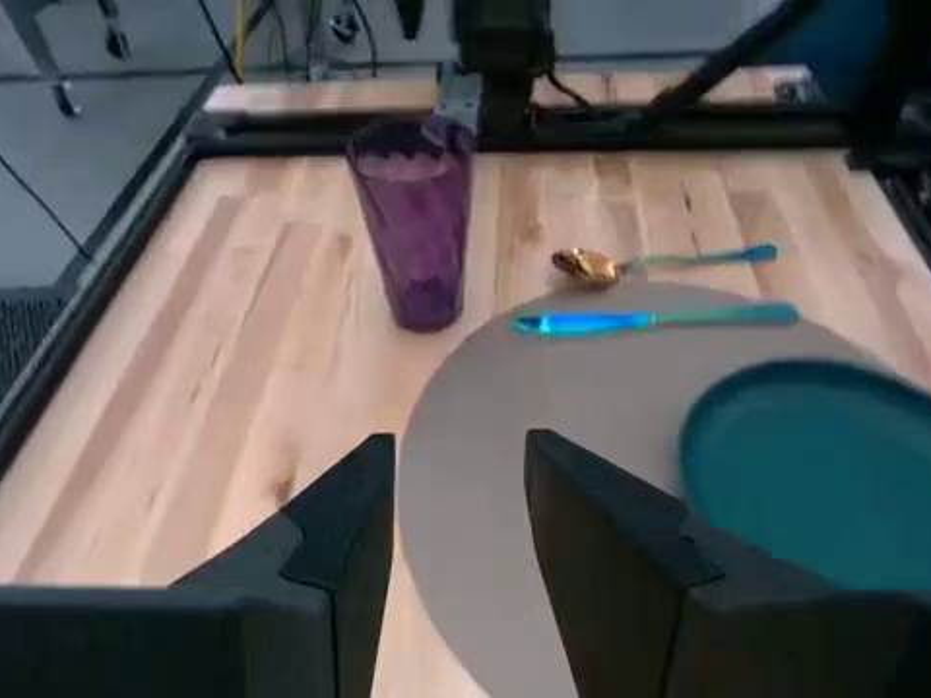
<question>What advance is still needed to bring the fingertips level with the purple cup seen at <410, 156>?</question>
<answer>That'd be 39.2 cm.</answer>
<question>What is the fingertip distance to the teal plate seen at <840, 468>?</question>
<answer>roughly 41.0 cm</answer>
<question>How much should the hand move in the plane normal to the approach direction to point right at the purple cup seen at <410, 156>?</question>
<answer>The sideways and vertical offset from the gripper's axis to the purple cup seen at <410, 156> is 0.8 cm to the left and 3.6 cm up.</answer>
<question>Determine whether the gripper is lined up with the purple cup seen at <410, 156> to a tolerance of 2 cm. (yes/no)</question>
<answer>No.</answer>
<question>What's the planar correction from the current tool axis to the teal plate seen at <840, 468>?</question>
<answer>Go 27.5 cm to the right and 15.3 cm down.</answer>
